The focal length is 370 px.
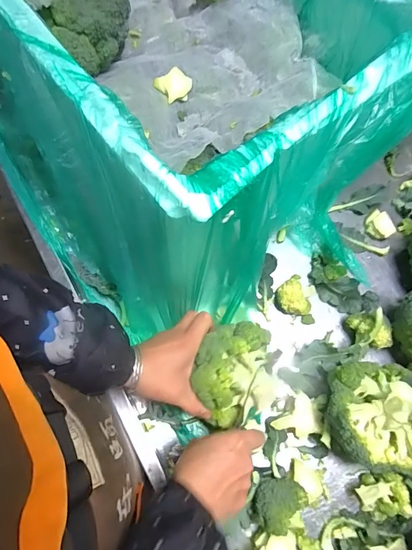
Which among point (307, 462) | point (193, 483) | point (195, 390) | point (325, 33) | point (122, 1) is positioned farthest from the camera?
point (325, 33)

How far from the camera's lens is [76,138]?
41.0cm

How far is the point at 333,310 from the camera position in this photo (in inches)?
23.03

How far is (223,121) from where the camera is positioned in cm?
50.0

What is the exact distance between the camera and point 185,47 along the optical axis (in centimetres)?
56.3

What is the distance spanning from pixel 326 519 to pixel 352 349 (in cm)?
22.4

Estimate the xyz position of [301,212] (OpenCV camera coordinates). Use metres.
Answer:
(0.104, -0.068, 0.433)

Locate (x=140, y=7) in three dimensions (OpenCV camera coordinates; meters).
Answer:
(-0.107, -0.414, 0.587)

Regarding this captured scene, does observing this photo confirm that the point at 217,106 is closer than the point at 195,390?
No

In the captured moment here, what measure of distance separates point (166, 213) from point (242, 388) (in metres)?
0.225

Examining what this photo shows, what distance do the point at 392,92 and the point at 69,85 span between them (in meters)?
0.333

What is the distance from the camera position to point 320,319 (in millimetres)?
574

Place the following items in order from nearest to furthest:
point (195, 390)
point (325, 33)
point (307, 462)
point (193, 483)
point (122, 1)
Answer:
point (193, 483) < point (195, 390) < point (122, 1) < point (307, 462) < point (325, 33)

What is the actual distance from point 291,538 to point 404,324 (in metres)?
0.306

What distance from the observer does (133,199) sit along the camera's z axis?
36.8 centimetres

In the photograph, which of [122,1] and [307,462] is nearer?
[122,1]

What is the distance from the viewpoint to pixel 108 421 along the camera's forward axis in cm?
35.8

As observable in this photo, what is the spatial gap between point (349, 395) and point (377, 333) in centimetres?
11.0

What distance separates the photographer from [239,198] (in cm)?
35.0

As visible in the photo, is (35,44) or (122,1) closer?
(35,44)

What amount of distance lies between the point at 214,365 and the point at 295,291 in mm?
193

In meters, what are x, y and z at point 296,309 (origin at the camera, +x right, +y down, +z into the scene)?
(0.125, 0.052, 0.542)

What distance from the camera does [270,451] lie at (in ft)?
1.626
